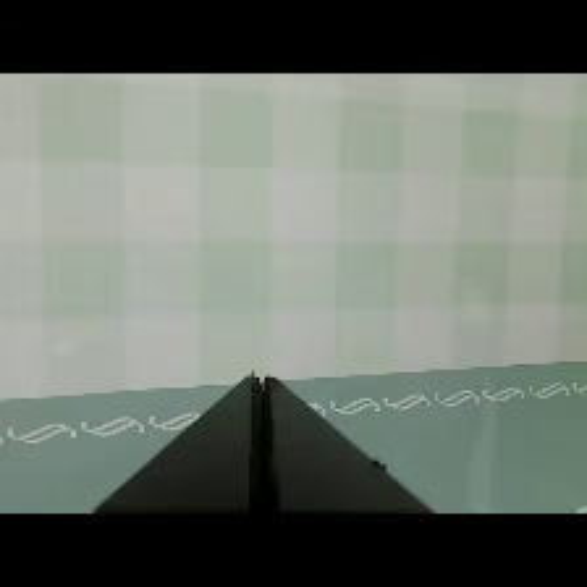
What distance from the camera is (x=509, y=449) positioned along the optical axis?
16.42 inches

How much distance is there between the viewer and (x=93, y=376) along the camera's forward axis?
1.076ft

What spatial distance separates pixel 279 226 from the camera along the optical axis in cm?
35.0

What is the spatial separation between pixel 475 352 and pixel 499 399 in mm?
38

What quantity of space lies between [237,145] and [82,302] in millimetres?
116

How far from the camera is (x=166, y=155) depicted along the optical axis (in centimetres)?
32.6

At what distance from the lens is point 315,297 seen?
36.2 centimetres

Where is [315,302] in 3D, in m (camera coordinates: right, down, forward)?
(0.024, -0.001, 0.362)

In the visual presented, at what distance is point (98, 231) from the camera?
0.320 meters

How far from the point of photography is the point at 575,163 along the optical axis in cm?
40.6

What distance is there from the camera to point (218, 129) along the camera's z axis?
333 millimetres

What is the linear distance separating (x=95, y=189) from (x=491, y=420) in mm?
283

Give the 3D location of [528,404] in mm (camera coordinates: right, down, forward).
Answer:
(169, 67, 418)

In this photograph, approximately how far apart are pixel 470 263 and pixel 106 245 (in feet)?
0.719

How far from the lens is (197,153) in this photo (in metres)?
0.331

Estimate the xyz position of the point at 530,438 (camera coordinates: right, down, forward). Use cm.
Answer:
(17.2, 9.1, 42.1)

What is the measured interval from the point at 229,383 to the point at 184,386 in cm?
2.5

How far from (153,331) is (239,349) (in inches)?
1.94
